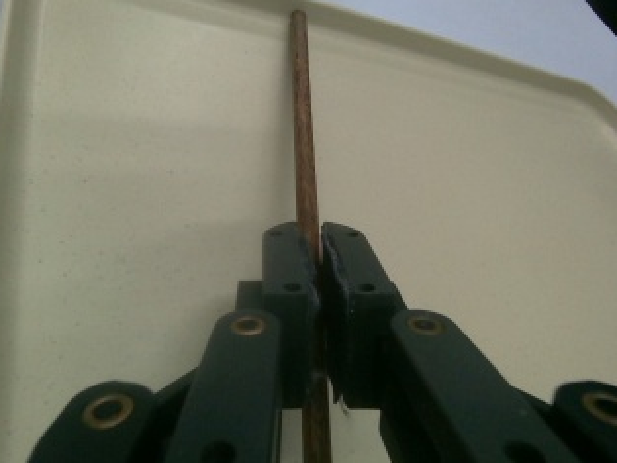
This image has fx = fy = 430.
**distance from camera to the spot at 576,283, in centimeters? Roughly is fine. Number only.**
21

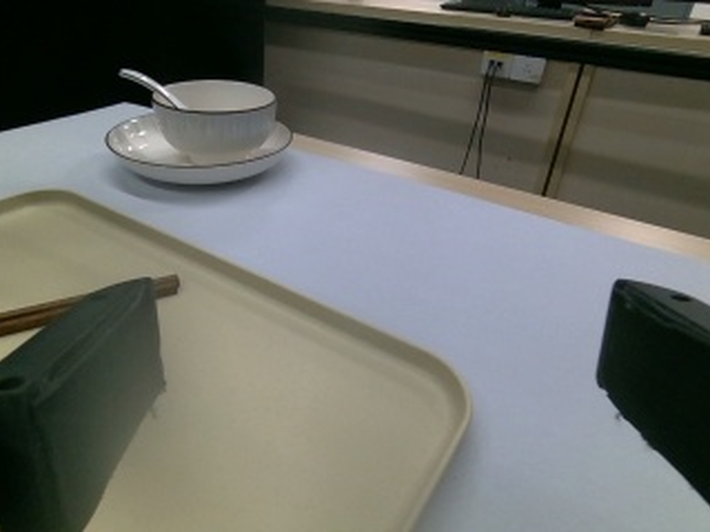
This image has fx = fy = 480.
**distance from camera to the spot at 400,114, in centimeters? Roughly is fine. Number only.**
156

